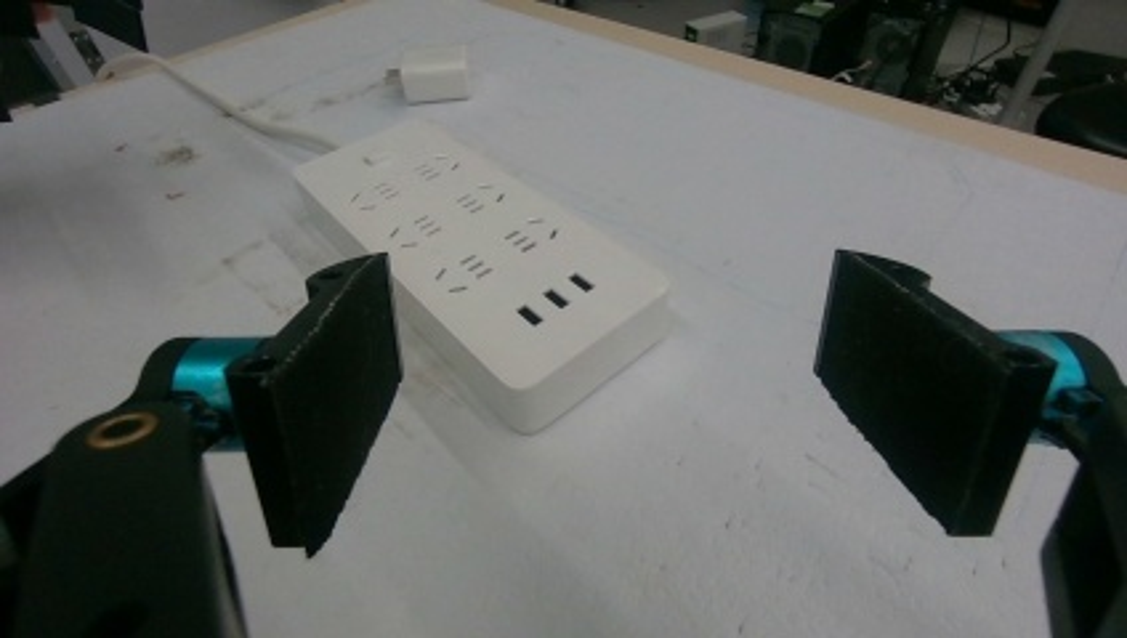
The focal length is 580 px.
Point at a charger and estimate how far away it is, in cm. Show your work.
Location: (431, 73)
Endpoints: (426, 48), (430, 98)
Size in the image = √((430 − 426)² + (98 − 48)²) = 50 px
True size ≈ 3.9 cm
Distance = focal length × true size / size in the image = 580 × 3.9 / 50 = 45.2 cm
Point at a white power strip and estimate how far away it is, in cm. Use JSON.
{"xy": [527, 296], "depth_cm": 24.1}
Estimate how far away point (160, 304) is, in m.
0.29
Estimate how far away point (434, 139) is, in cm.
33.9
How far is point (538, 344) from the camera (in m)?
0.22
